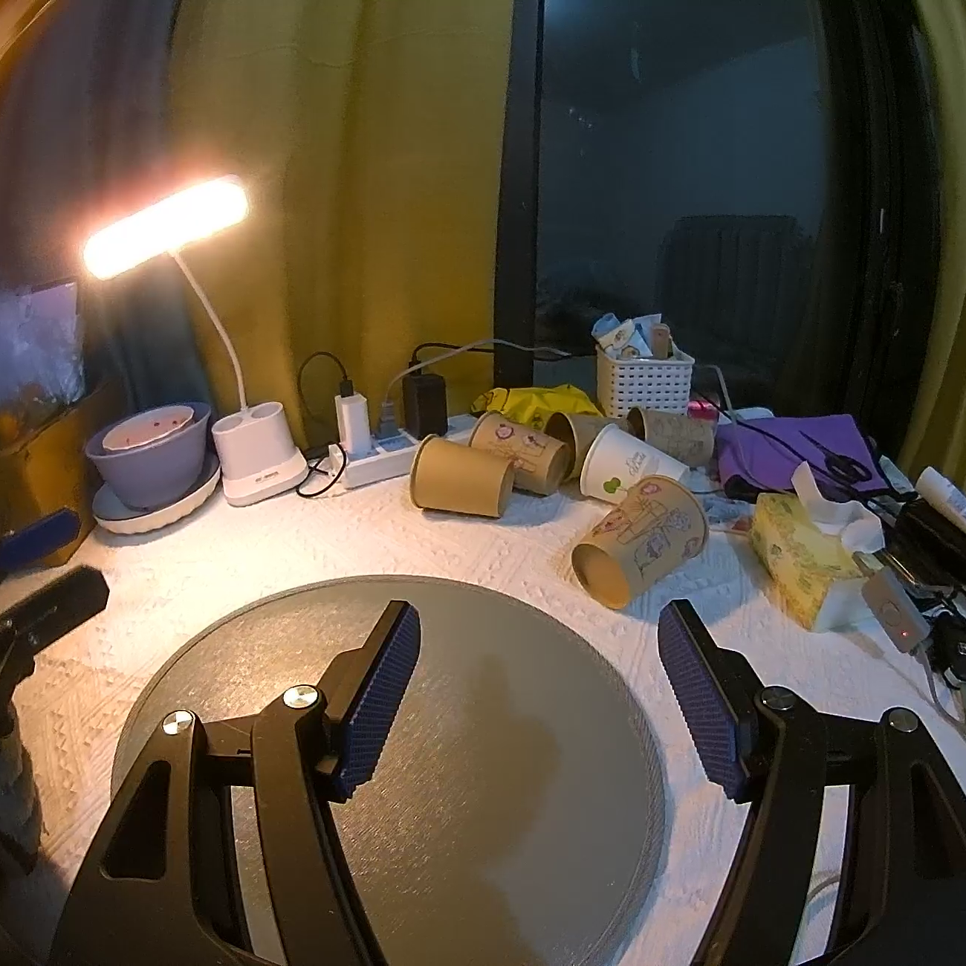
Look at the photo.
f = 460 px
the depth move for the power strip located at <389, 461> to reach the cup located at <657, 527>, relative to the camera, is closer
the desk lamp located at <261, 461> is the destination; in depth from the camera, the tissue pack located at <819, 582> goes farther
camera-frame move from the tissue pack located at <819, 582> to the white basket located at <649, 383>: 66 mm to the left, 177 mm up and 225 mm forward
